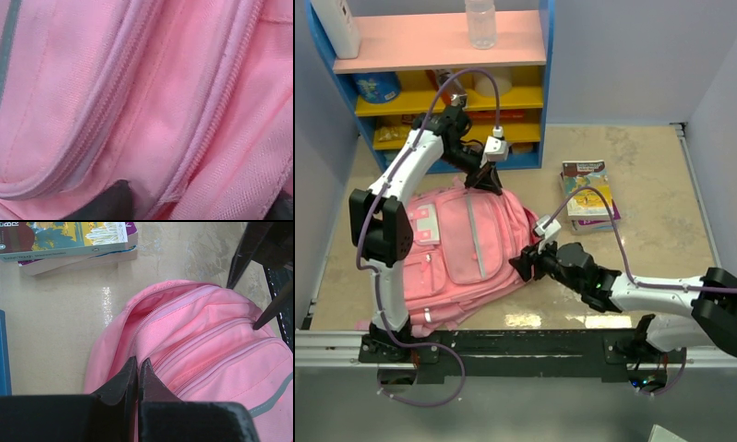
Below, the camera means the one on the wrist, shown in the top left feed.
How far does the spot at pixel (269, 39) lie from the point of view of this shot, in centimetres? About 11.9 cm
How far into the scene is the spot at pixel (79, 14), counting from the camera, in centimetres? About 14.5 cm
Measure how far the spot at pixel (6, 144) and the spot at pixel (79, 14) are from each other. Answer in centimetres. About 6.4 cm
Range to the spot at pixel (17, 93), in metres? About 0.166 m
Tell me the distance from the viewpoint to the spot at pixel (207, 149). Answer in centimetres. About 12.8 cm
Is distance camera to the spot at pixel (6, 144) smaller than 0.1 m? No
